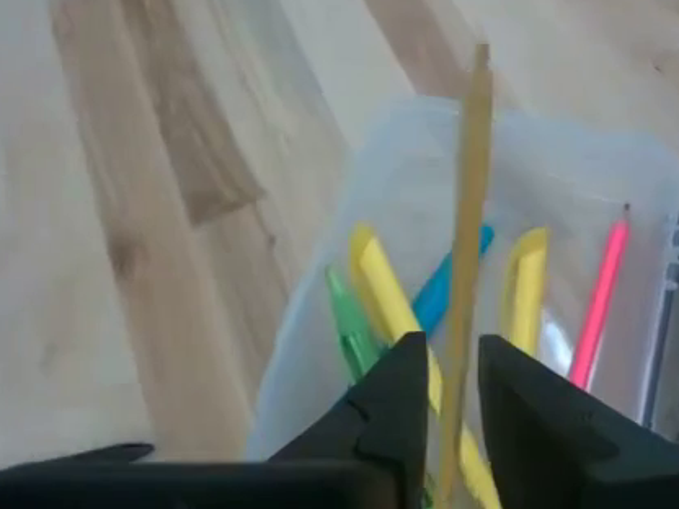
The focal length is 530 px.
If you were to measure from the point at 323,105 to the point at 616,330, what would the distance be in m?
0.180

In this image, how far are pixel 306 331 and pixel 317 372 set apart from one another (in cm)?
1.9

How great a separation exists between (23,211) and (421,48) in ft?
0.747

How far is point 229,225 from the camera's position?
0.269m

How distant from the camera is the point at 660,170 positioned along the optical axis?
0.230 m

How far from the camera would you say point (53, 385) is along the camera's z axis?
0.851 feet

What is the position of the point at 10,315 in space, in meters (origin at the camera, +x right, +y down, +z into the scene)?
(-0.160, 0.030, 0.277)

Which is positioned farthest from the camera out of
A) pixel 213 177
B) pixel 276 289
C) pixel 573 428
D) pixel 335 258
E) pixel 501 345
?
pixel 213 177

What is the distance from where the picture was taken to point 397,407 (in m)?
0.072

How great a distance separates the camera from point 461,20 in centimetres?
28.3

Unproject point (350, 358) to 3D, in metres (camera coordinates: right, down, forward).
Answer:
(0.005, 0.040, 0.207)

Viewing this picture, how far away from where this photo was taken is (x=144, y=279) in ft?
0.881

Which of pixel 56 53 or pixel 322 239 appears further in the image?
pixel 56 53

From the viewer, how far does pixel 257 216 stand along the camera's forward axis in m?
0.267

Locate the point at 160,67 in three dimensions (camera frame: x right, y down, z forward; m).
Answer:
(-0.100, -0.106, 0.313)

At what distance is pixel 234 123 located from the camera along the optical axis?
290mm

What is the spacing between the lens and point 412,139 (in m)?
0.264

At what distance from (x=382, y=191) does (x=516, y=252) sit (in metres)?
0.071

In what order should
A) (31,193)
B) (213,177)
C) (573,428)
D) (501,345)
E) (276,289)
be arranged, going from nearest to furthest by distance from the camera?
(573,428)
(501,345)
(276,289)
(213,177)
(31,193)

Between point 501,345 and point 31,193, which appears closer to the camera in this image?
point 501,345

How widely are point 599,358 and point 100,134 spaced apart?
27.7 centimetres

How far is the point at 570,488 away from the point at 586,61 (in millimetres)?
257
